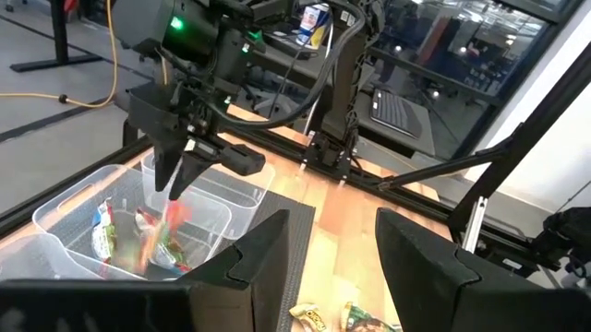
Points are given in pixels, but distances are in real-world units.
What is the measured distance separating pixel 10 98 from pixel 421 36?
380.6 centimetres

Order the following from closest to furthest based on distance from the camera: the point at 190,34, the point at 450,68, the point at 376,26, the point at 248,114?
1. the point at 190,34
2. the point at 376,26
3. the point at 248,114
4. the point at 450,68

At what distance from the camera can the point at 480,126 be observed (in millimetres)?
3507

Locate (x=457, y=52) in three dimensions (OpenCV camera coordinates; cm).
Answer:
(181.7, -133.3, 337.7)

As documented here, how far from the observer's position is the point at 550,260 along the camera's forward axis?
2.476 ft

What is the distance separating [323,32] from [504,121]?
9.159ft

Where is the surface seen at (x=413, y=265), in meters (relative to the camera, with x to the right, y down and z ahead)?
(0.029, 0.024, 0.075)

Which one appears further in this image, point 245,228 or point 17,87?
point 17,87

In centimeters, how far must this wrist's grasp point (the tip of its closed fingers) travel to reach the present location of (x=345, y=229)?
53.2

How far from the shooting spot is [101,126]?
206.0 centimetres

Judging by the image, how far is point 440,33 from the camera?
3363 mm

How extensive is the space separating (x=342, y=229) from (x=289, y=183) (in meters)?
0.162

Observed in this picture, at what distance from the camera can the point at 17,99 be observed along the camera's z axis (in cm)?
199.5

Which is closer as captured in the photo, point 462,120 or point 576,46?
point 576,46

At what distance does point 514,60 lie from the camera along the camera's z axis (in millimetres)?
3228

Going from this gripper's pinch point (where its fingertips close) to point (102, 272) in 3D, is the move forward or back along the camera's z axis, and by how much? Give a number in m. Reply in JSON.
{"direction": "forward", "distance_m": 0.217}

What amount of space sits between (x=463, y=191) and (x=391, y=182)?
2808mm

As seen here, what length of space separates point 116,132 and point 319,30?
5.266 ft

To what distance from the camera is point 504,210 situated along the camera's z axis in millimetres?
3054

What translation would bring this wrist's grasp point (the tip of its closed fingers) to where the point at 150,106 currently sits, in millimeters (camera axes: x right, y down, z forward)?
(-150, -78, 172)

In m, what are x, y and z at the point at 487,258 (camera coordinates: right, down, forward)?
(0.495, 0.236, 0.776)

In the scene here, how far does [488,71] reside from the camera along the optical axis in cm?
334.1

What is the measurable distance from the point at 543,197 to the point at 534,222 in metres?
0.377

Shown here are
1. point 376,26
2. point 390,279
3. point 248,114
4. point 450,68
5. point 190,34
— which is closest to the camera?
point 390,279

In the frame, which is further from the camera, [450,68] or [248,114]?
[450,68]

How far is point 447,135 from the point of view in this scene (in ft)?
12.022

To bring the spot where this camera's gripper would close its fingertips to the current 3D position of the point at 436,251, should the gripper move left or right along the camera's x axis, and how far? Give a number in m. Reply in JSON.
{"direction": "right", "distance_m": 0.022}
